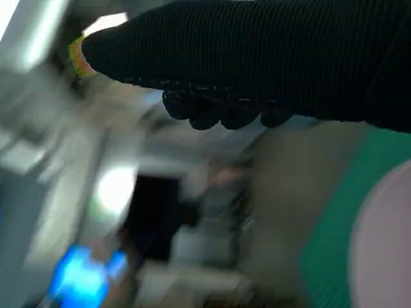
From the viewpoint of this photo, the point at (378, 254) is 24 centimeters away.
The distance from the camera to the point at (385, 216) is 24 centimeters.
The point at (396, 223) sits 23 centimeters from the camera.
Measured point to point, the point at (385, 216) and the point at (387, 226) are 1 centimeter apart.
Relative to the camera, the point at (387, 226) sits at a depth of 24 centimeters.
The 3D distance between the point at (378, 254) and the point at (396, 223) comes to 3 centimeters.
